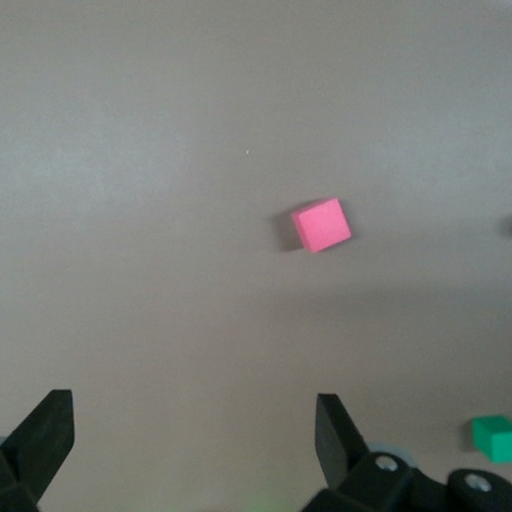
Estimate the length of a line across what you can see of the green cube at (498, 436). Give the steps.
Actual span ~ 7.0 cm
Endpoints: (498, 416), (498, 462)
Span in pixels = 462 - 416 = 46 px
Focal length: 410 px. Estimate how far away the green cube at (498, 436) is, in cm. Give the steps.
Depth = focal length * actual span / span in pixels = 410 * 7.0 / 46 = 62.4 cm
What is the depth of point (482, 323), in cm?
65.7
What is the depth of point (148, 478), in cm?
70.1
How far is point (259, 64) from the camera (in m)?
0.600
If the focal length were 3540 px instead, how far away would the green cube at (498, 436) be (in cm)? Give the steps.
Depth = focal length * actual span / span in pixels = 3540 * 7.0 / 46 = 538.7 cm
